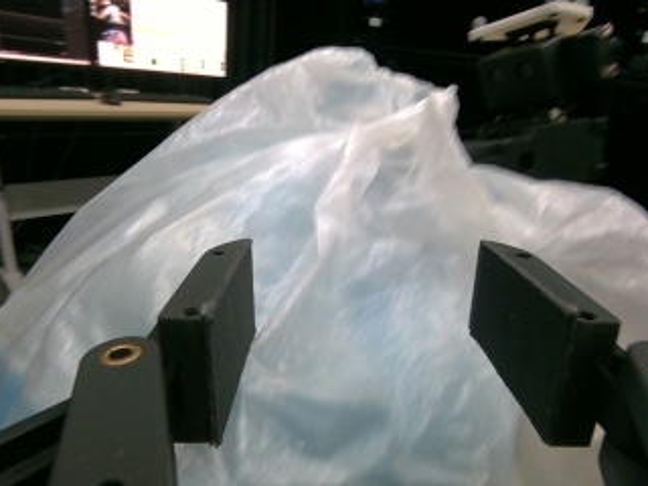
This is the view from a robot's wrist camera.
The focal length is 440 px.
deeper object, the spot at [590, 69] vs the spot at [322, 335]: The spot at [590, 69].
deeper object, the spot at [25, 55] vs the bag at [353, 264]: The spot at [25, 55].
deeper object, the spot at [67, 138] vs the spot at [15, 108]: The spot at [67, 138].
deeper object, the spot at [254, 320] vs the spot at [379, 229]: The spot at [379, 229].
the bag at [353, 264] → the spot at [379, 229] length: 1.7 centimeters.
